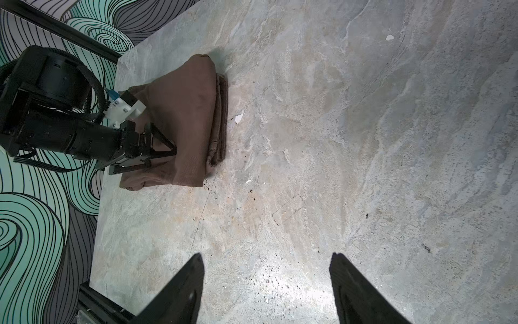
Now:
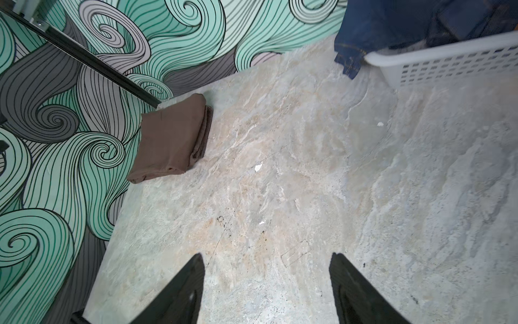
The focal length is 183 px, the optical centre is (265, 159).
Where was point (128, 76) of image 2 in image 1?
[68, 23]
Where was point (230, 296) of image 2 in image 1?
[222, 259]
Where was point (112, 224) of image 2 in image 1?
[98, 199]
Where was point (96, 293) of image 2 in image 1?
[96, 265]
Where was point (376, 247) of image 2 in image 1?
[381, 195]
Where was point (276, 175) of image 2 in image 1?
[260, 125]
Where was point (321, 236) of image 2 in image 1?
[316, 189]
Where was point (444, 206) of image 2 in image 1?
[472, 136]
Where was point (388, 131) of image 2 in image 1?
[400, 46]
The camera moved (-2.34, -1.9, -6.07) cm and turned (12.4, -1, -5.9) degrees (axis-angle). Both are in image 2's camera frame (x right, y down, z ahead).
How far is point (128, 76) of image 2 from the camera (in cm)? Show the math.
Match in image 1: (68, 23)
Lens distortion: small, but non-square pixels can throw off triangulation
Depth by eye ≈ 70.5 cm
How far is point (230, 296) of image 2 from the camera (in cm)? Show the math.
Match in image 1: (222, 259)
Lens distortion: small, but non-square pixels can throw off triangulation
Depth by eye ≈ 33.9 cm
